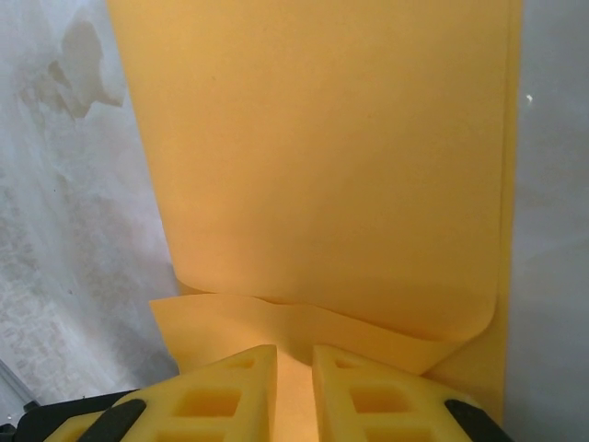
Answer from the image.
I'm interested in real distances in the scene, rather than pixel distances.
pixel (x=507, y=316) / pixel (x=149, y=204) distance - 103 mm
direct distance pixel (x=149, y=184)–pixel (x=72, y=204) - 66 mm
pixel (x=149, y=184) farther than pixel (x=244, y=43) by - 38 mm
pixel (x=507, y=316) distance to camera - 60 mm
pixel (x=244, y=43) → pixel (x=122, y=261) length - 103 mm
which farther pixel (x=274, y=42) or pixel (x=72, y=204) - pixel (x=72, y=204)
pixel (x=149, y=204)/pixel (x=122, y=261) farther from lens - pixel (x=122, y=261)
